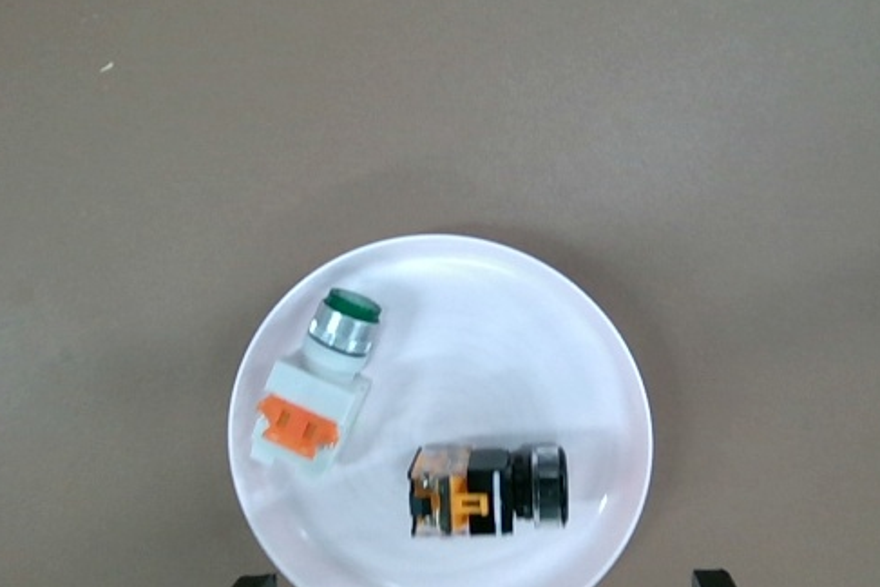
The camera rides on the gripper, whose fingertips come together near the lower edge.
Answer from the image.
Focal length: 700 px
How far is the orange switch at (x=486, y=491) from the end effector fingertips?
1) 0.277 m 2) 0.126 m
2
